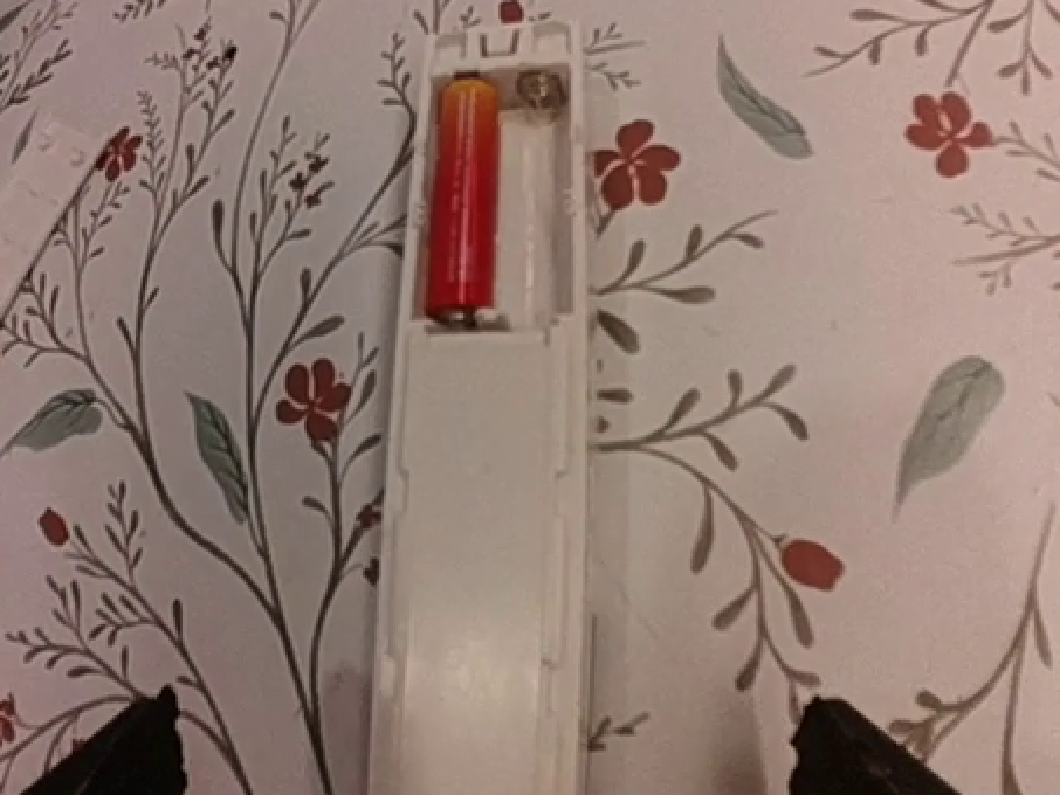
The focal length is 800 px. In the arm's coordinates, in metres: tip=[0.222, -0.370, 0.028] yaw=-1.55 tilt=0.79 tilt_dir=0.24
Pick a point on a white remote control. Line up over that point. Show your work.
White remote control: pixel (473, 567)
Where the gripper would land: (493, 745)
Offset right in the image ≈ -0.003 m
Offset up in the image ≈ 0.024 m
Image right, in the arm's axes = (cos(yaw), sin(yaw)) = (cos(-1.55), sin(-1.55)) = (0.021, -1.000)
Image up, in the arm's axes = (-sin(yaw), cos(yaw)) = (1.000, 0.021)
Move = offset right × image right + offset up × image up = -0.003 × (0.021, -1.000) + 0.024 × (1.000, 0.021) = (0.024, 0.004) m
New position = tip + move = (0.222, -0.370) + (0.024, 0.004) = (0.246, -0.366) m
Distance to move = √(0.024² + 0.004²) = 0.024 m
Already lined up (within 0.02 m)? 0.024 ≥ 0.02, so no
